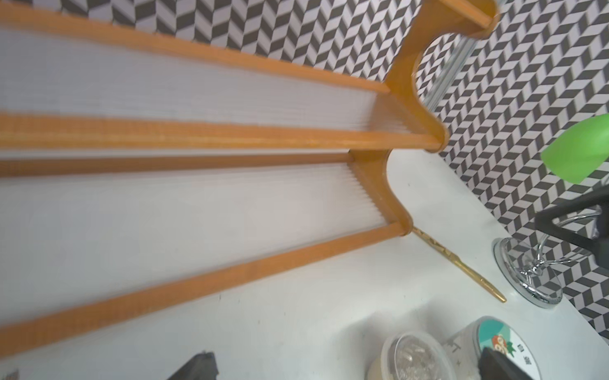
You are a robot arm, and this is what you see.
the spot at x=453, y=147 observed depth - 74cm
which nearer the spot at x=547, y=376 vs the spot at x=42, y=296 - the spot at x=42, y=296
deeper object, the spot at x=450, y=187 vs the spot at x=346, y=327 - the spot at x=450, y=187
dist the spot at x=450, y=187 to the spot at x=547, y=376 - 40cm
